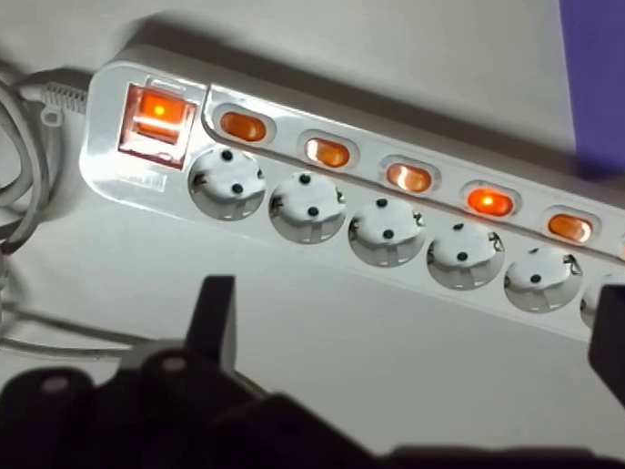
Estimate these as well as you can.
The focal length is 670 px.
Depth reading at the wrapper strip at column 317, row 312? wrapper strip not visible
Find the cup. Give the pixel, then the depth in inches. not visible
